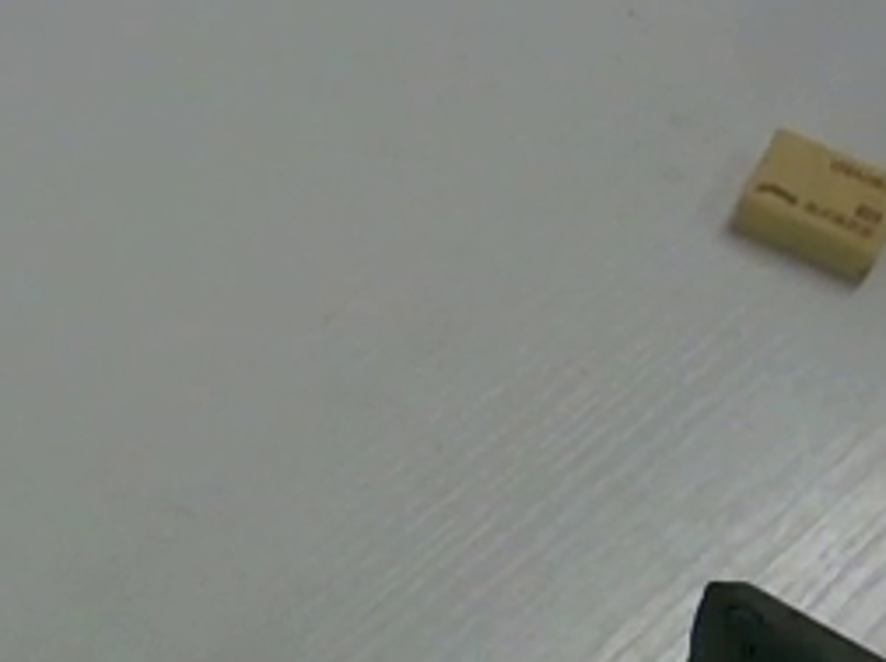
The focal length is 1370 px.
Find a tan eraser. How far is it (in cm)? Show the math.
Pixel: (817, 204)
Edge pixels: (799, 256), (843, 153)
Apparent size = sqrt((843 - 799)^2 + (256 - 153)^2) = 112 px
Real size: about 2.5 cm
Depth = focal length * real size / apparent size = 1370 * 2.5 / 112 = 30.6 cm
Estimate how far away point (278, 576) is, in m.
0.280
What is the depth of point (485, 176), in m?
0.316
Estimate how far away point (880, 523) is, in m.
0.278
